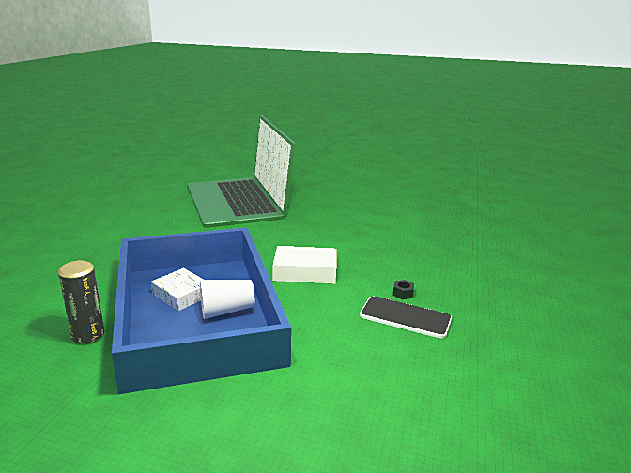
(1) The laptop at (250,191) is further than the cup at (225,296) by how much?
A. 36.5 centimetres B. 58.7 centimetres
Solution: B.
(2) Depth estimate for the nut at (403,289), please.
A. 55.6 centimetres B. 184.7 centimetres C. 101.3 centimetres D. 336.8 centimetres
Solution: C.
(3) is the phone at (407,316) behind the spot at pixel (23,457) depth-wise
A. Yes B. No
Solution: A.
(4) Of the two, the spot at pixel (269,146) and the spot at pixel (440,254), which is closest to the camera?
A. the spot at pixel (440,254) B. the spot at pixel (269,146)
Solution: A.
